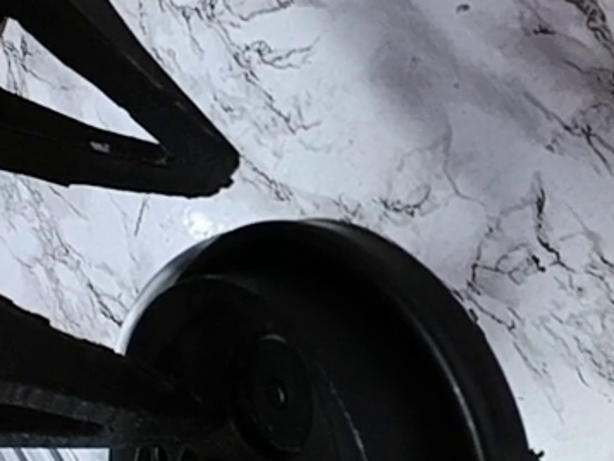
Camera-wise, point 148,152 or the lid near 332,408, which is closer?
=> The lid near 332,408.
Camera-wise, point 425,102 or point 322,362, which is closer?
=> Point 322,362.
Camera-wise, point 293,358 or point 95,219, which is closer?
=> Point 293,358.
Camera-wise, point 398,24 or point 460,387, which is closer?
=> Point 460,387.
